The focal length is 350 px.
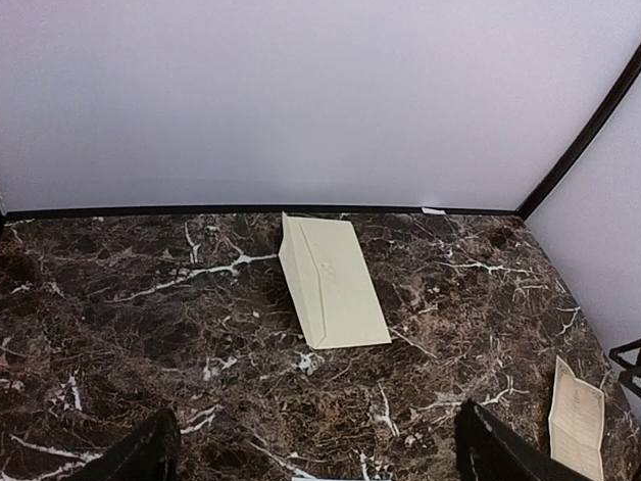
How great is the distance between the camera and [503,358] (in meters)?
0.499

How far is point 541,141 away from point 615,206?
26.1 cm

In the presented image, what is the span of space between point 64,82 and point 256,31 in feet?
0.760

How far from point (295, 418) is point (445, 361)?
0.778 feet

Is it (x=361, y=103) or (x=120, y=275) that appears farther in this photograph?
(x=361, y=103)

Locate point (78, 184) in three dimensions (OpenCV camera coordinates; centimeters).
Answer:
(-34.0, -8.0, 40.7)

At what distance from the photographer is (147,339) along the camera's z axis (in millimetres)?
347

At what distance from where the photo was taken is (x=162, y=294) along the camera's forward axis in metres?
0.389

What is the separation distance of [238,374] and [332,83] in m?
0.378

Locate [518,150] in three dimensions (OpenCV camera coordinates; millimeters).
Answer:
(439, -199, 677)

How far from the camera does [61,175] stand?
384 mm

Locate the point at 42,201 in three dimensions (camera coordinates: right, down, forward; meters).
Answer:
(-0.407, -0.058, 0.399)

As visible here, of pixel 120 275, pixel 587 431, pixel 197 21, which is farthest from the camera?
pixel 587 431

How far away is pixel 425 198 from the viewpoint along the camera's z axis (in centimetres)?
70.3

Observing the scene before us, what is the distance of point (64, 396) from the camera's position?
10.56 inches

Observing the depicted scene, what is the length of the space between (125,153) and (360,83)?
0.332 metres

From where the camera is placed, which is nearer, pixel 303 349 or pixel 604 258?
pixel 303 349

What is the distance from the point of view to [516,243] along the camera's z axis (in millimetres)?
746

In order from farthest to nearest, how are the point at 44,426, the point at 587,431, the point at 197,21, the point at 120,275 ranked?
the point at 587,431
the point at 120,275
the point at 197,21
the point at 44,426

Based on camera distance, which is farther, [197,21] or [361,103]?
[361,103]

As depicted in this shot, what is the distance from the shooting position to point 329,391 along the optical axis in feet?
1.249

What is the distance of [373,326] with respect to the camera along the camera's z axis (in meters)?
0.460

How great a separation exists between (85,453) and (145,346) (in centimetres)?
13.9
